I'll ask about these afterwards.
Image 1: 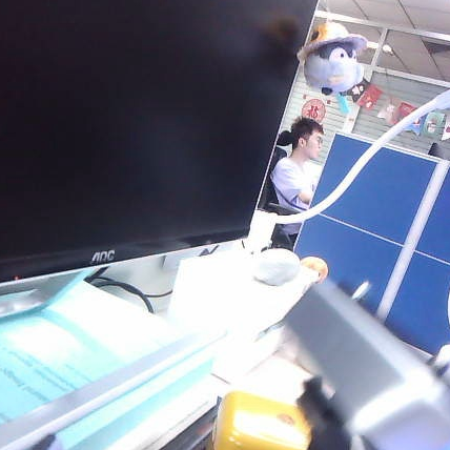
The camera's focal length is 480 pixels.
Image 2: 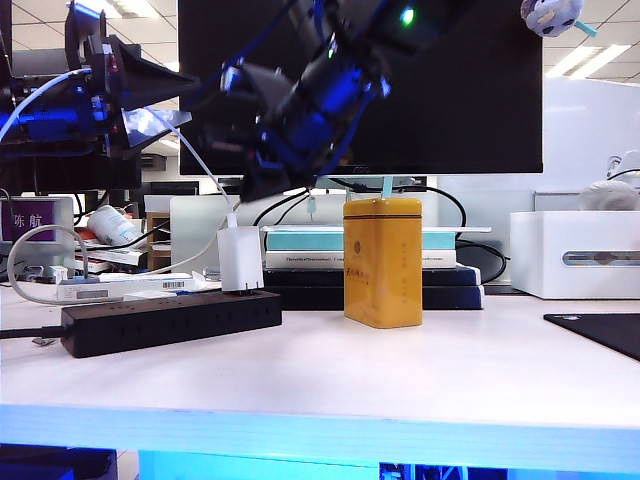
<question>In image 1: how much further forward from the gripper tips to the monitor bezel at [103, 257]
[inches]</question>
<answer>9.3 inches</answer>
